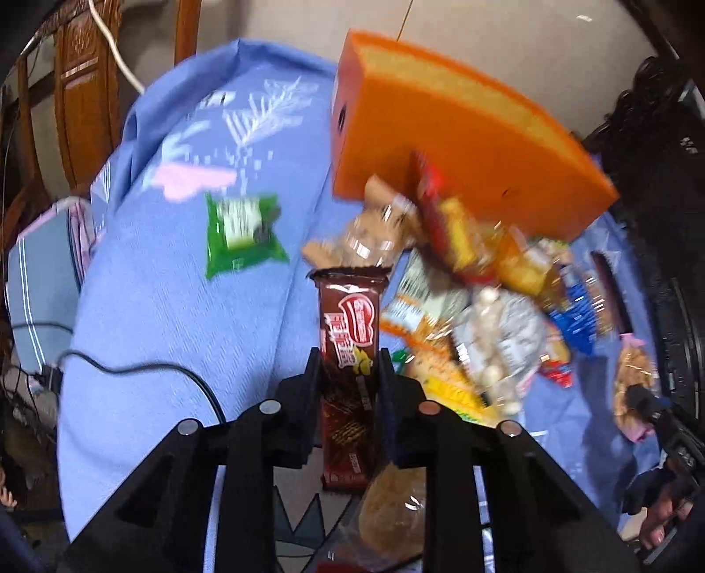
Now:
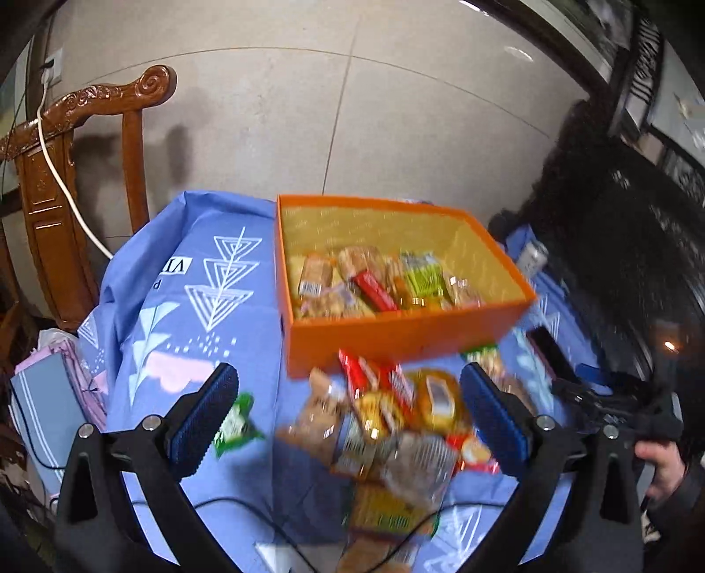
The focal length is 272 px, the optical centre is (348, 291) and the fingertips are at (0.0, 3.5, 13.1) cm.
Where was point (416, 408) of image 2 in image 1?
[499, 254]
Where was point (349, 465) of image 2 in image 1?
[405, 315]
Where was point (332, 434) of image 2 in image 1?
[388, 253]
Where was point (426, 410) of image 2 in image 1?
[512, 259]
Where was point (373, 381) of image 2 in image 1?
[454, 191]
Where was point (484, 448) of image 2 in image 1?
[564, 345]
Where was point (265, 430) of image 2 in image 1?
[288, 249]
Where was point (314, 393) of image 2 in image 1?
[369, 205]
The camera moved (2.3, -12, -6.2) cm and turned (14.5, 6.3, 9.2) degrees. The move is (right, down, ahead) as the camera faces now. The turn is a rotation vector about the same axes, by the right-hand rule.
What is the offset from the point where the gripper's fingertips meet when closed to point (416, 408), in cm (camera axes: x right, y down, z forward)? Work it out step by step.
In image 1: (499, 254)
Lens distortion: too large to triangulate
Depth by eye ≈ 26.6 cm
Right of the camera ≈ 7.2 cm
Down from the camera ≈ 12.6 cm
From the fingertips = (right, down, depth) - fingertips = (7.2, 12.6, 26.6) - (0.0, 3.5, 13.1) = (7.2, 9.1, 13.5) cm
Between the fingers? no
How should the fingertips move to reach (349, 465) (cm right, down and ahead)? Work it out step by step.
In image 1: (405, 315)
Lens distortion: too large to triangulate
Depth by eye ≈ 23.0 cm
Right of the camera ≈ 0.1 cm
Down from the camera ≈ 17.4 cm
From the fingertips = (right, down, depth) - fingertips = (0.1, 17.4, 23.0) - (0.0, 3.5, 13.1) = (0.1, 13.9, 9.9) cm
Between the fingers? no
